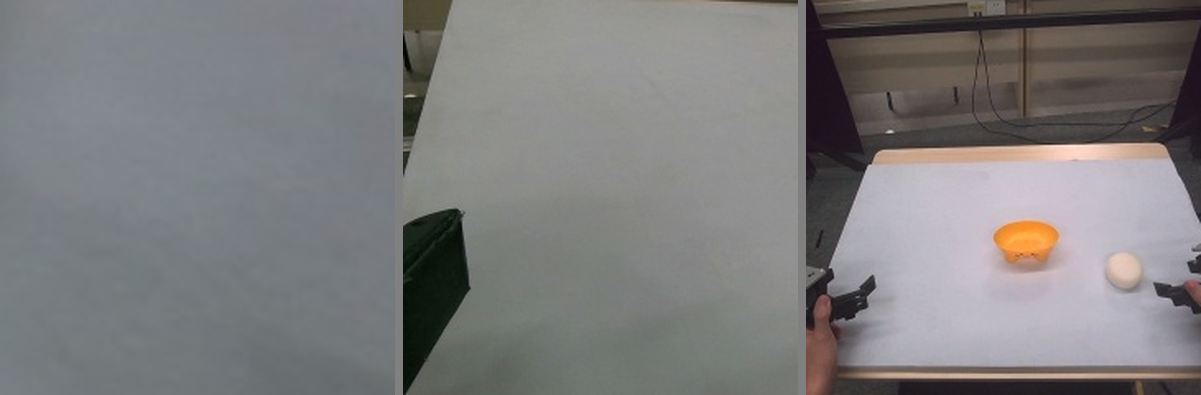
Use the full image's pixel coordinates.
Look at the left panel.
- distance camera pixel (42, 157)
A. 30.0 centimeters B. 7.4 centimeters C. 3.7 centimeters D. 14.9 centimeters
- D. 14.9 centimeters
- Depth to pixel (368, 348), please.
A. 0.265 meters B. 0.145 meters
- B. 0.145 meters
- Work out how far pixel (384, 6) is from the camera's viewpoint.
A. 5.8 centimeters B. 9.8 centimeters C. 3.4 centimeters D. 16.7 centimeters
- D. 16.7 centimeters
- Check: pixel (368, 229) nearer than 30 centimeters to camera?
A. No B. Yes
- B. Yes
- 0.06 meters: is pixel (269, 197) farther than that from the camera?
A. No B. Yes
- B. Yes
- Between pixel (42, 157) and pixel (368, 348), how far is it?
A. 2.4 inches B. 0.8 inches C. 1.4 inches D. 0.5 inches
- A. 2.4 inches
